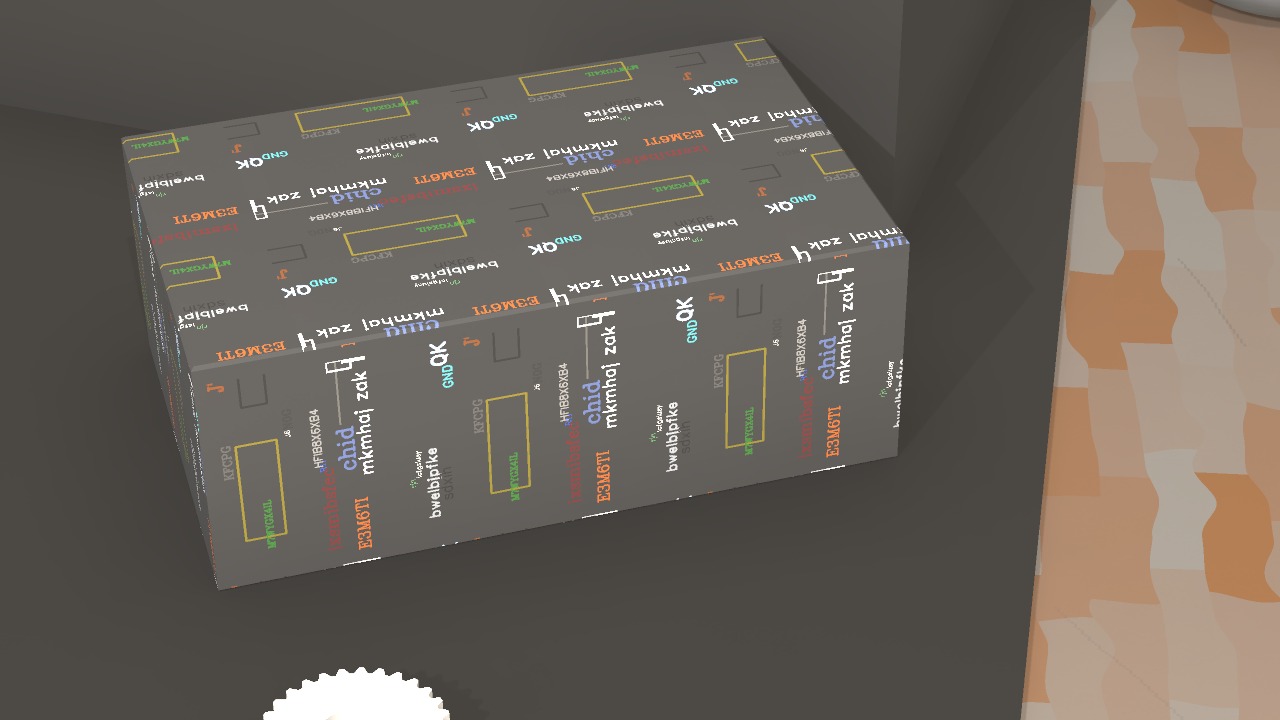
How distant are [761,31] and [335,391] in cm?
16.9

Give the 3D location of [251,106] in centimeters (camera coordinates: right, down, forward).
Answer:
(-10.9, -7.1, 77.6)

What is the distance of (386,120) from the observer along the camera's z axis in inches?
26.51

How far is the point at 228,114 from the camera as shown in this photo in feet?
2.559

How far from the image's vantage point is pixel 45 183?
2.525ft

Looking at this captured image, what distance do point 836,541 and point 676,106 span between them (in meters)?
0.117

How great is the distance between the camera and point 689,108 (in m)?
0.677

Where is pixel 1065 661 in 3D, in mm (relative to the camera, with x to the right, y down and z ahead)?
(94, 67, 609)

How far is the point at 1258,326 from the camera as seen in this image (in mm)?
713

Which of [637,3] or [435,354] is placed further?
[637,3]

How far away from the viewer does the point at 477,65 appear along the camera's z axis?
0.743 m

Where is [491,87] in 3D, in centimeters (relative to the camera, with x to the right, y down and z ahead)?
(-3.7, -6.8, 68.6)

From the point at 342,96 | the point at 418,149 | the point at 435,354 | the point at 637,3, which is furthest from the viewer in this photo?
the point at 342,96

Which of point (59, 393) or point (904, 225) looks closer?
point (59, 393)

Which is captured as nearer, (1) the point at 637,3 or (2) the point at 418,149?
(2) the point at 418,149

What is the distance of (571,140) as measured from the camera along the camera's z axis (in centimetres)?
66.5

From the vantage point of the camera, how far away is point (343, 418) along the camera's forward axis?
0.609 metres

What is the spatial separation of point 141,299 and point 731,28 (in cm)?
17.0

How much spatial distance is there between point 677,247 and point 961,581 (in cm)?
10.0

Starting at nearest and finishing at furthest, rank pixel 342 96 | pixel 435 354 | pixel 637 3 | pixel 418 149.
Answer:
pixel 435 354 → pixel 418 149 → pixel 637 3 → pixel 342 96

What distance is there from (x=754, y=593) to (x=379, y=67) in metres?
0.209

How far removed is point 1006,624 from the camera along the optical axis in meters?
0.615

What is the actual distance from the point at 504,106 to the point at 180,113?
0.476ft
